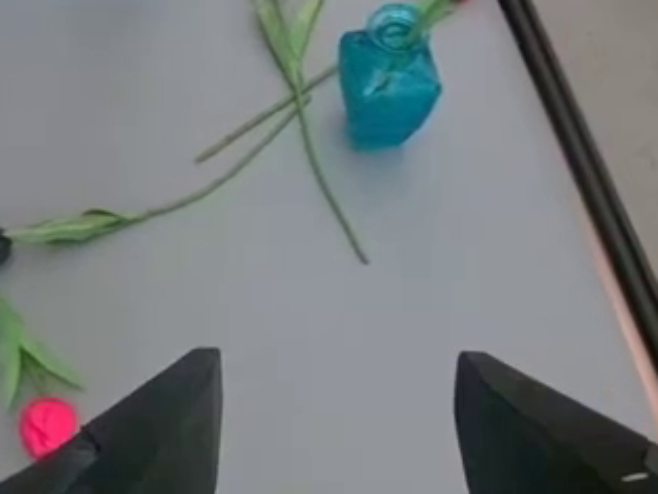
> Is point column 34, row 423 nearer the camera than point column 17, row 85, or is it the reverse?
point column 34, row 423
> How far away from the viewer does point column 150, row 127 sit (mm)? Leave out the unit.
581
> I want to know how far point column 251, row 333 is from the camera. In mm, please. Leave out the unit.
518
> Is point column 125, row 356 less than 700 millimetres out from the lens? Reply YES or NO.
YES
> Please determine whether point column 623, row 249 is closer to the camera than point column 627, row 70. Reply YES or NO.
YES
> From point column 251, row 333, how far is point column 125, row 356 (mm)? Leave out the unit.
97
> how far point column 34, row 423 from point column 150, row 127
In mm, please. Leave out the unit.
262
